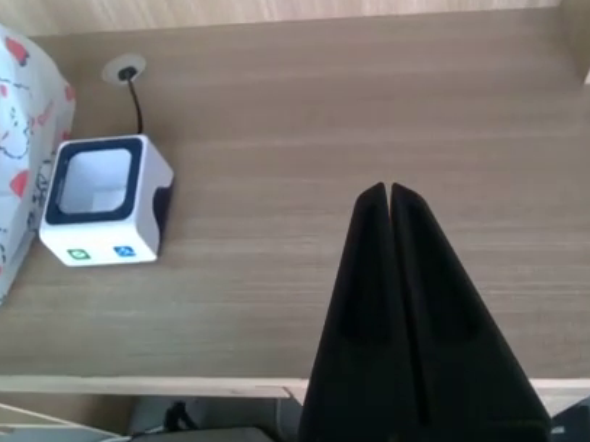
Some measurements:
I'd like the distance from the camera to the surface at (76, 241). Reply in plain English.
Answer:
From the lens, the surface at (76, 241) is about 45.8 cm away.
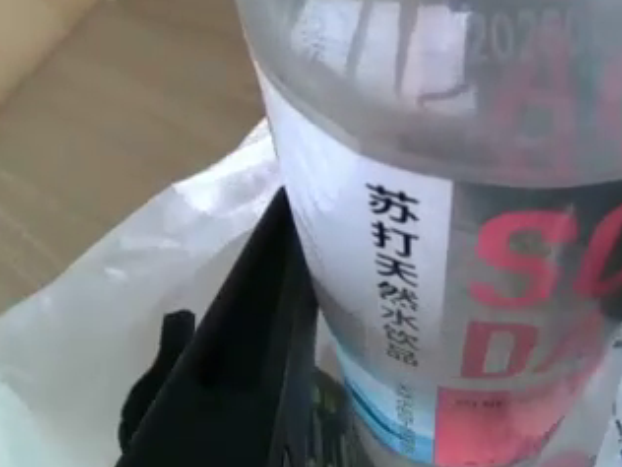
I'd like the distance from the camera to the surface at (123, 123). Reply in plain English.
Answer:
From the lens, the surface at (123, 123) is about 53.0 cm away.
